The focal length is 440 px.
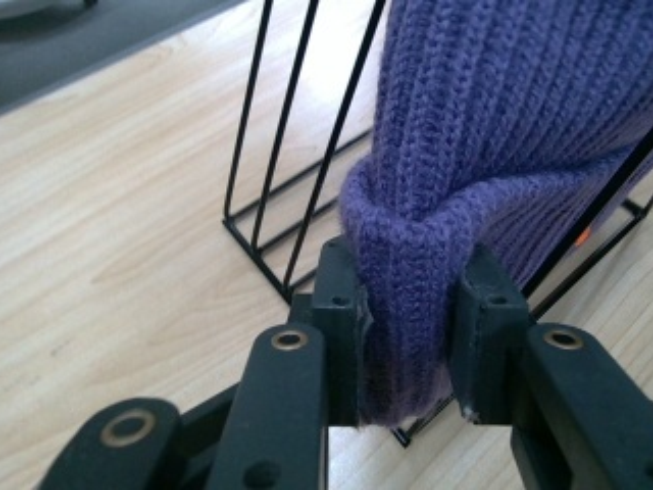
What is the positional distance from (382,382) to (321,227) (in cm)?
17.2

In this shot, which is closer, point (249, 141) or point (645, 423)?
point (645, 423)

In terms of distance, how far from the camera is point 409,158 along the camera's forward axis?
8.3 cm

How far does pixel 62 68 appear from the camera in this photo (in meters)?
1.352

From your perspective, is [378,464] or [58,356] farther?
[58,356]

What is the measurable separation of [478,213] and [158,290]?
20.9cm

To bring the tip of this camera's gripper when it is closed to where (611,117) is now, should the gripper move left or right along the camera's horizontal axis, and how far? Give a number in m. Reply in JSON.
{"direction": "right", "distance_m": 0.040}

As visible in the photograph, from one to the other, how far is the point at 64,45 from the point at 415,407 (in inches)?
66.02

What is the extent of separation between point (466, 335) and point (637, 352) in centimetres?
18.1

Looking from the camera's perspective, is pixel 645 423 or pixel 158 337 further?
pixel 158 337

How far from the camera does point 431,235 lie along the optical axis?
81 millimetres

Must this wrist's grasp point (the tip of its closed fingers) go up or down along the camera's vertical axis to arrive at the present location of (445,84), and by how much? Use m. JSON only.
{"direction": "up", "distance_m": 0.036}

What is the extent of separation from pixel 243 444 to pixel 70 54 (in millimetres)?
1650

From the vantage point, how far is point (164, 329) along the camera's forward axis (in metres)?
0.238

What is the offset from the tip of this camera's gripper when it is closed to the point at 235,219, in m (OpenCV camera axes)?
(-0.071, -0.023, 0.159)

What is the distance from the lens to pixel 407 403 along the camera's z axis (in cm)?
10.0

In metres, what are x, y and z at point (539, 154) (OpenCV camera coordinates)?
(0.044, -0.019, 0.089)

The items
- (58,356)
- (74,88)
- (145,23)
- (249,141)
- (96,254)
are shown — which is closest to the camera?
(58,356)

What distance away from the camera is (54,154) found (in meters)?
0.318

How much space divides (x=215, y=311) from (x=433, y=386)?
0.165 m

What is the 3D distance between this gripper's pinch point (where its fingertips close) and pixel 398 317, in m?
0.026

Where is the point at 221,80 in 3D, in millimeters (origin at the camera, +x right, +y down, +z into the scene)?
(-80, -126, 346)

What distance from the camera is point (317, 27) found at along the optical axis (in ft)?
1.223

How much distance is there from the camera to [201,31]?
383 millimetres

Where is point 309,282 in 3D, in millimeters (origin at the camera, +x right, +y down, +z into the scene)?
(-9, 21, 244)

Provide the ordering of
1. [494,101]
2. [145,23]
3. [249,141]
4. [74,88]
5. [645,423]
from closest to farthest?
1. [645,423]
2. [494,101]
3. [249,141]
4. [74,88]
5. [145,23]

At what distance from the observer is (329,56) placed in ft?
1.151
